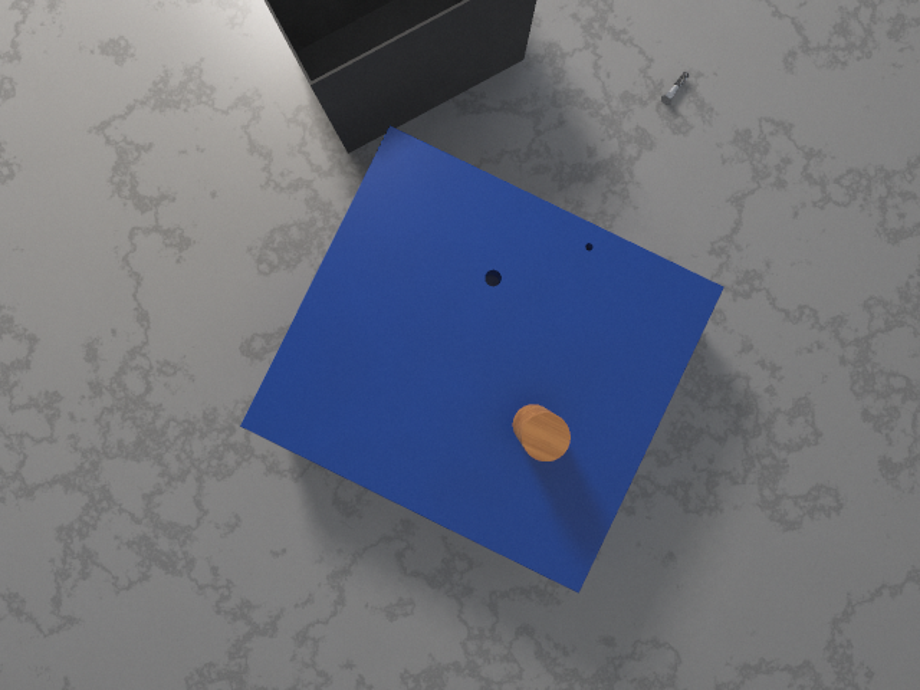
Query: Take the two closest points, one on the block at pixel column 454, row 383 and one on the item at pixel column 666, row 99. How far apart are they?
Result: 12cm
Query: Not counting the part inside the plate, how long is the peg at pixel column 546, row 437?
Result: 4cm
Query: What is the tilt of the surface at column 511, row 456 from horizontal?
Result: 0°
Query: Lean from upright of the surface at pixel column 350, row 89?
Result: 0°
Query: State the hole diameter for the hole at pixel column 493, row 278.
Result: 1cm
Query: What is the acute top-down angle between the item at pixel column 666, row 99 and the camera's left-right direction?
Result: 51°
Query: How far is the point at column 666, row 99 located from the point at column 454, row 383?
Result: 25cm
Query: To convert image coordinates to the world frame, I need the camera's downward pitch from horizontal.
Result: 89°
